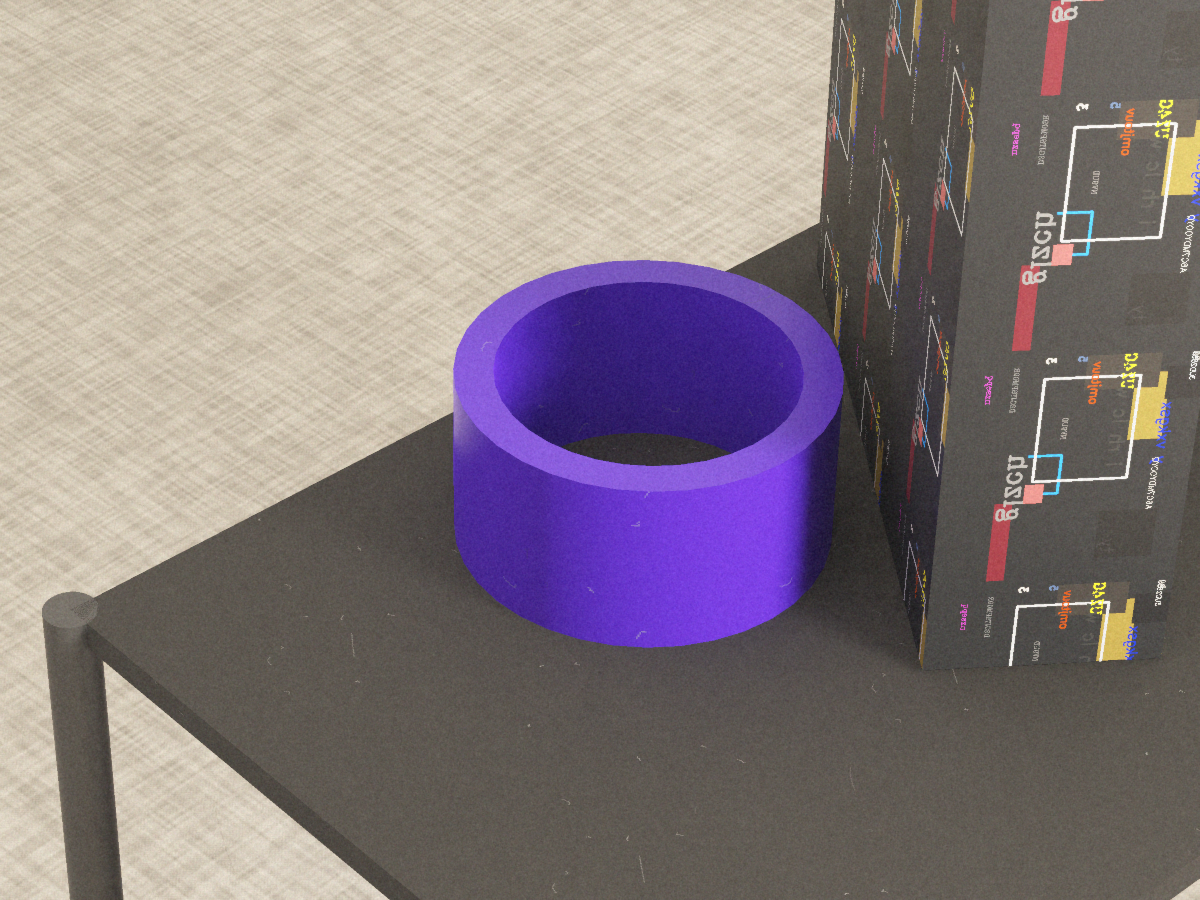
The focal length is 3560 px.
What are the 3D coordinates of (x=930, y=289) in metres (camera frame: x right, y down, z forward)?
(0.076, -0.037, 0.823)

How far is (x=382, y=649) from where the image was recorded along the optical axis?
859mm

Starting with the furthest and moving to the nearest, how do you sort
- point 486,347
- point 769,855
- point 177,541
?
point 177,541 > point 486,347 > point 769,855

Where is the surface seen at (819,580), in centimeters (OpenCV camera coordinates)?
(5.4, 3.2, 88.3)

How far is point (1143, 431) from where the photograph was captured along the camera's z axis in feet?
2.682

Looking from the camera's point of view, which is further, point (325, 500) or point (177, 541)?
point (177, 541)

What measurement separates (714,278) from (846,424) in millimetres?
61

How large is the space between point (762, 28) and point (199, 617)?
88.7 centimetres

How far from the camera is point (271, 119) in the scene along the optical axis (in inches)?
64.14

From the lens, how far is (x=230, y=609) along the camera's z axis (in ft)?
2.853

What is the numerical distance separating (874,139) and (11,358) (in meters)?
0.669

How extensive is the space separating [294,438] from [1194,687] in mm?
646

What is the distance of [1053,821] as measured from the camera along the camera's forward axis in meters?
0.816

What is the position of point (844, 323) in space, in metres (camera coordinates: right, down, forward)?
(0.065, -0.034, 0.947)

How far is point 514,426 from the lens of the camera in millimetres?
851

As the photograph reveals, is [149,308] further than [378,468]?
Yes

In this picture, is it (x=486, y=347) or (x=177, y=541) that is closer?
(x=486, y=347)

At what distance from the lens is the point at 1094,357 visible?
803mm

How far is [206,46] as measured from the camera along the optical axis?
5.508 feet

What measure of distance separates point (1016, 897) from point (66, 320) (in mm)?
788

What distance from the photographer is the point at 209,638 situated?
0.861 m

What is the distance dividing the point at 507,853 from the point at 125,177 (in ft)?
2.739

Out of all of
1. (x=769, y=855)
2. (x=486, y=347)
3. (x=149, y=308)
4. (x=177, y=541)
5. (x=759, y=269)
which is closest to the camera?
(x=769, y=855)
